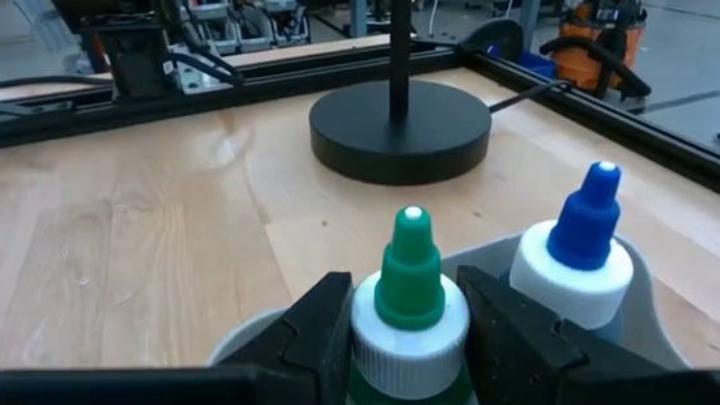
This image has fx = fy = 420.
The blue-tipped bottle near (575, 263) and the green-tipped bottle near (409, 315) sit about 45 mm from each other.
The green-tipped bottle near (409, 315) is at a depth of 82 mm.
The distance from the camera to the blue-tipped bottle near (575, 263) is 98 mm.
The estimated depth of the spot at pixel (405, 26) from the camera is 312 mm.
